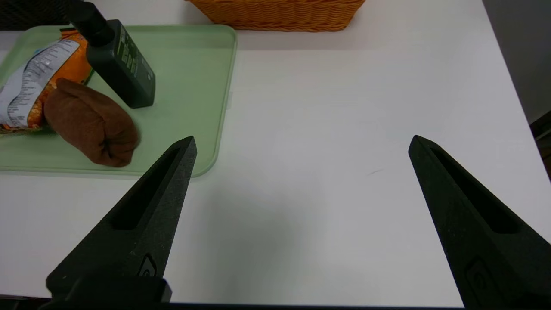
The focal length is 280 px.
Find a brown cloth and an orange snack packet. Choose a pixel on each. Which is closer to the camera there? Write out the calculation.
Brown cloth: at (87, 117), depth ≈ 31.5 cm
Orange snack packet: at (60, 61), depth ≈ 38.6 cm
Comparison: 31.5 < 38.6
Closer to the camera: brown cloth
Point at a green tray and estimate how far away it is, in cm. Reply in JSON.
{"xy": [188, 52], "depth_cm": 44.4}
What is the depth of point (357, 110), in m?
0.38
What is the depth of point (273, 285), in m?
0.29
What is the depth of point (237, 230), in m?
0.32
